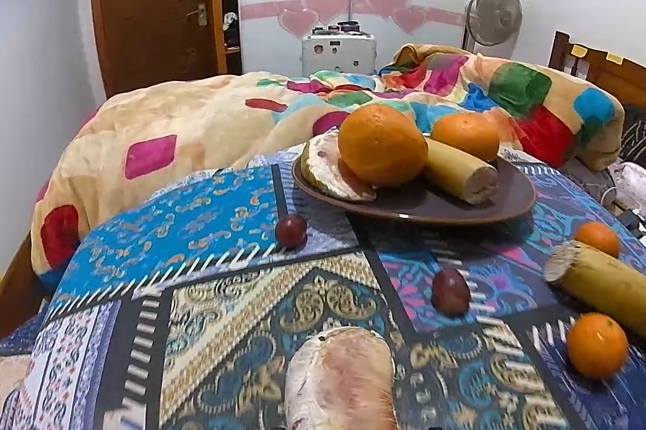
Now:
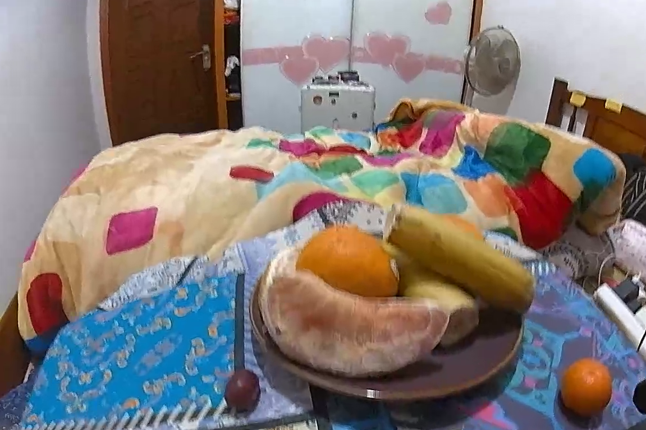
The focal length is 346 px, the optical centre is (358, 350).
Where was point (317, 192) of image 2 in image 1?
[335, 111]
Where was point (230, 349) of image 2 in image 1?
[273, 210]
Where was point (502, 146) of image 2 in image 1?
[505, 84]
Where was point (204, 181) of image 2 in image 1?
[221, 111]
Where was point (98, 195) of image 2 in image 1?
[113, 131]
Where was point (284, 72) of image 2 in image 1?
[284, 25]
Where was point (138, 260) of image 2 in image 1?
[160, 179]
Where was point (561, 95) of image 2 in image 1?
[562, 47]
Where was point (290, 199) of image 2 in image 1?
[309, 117]
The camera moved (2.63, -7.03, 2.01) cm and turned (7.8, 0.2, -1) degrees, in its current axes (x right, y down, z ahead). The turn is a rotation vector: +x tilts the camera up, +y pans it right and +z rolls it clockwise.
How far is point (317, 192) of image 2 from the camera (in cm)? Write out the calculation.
Match in image 1: (335, 111)
Lens distortion: too large to triangulate
Depth ~ 43.2 cm
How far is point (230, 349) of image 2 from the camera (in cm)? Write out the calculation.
Match in image 1: (273, 210)
Lens distortion: too large to triangulate
Depth ~ 22.5 cm
